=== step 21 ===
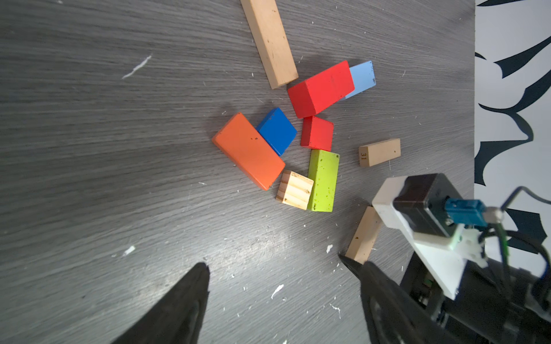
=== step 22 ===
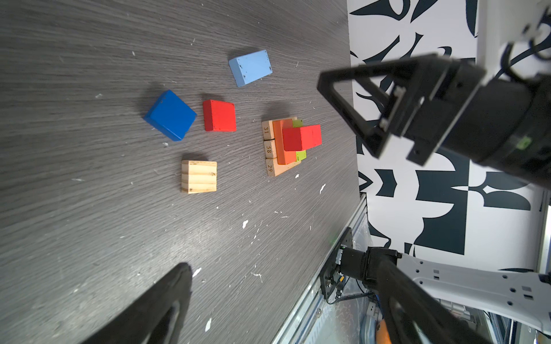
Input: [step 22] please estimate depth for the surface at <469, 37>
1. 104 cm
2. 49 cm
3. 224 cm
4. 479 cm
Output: 2. 49 cm
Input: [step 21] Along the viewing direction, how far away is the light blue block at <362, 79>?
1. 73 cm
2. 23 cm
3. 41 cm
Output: 2. 23 cm
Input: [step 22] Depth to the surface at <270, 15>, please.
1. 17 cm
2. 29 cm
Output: 2. 29 cm
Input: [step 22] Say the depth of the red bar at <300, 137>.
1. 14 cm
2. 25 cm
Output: 2. 25 cm
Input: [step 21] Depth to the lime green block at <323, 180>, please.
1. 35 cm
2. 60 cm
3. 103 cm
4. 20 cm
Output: 4. 20 cm
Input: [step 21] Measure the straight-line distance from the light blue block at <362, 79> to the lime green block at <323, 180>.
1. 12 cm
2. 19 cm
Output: 1. 12 cm
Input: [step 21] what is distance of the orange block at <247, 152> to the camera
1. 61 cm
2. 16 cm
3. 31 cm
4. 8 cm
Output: 2. 16 cm
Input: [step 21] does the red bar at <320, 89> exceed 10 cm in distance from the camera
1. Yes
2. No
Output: 1. Yes
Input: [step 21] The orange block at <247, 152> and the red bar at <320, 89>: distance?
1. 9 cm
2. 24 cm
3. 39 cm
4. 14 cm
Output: 1. 9 cm
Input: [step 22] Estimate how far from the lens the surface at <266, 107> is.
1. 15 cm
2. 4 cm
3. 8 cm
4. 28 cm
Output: 4. 28 cm
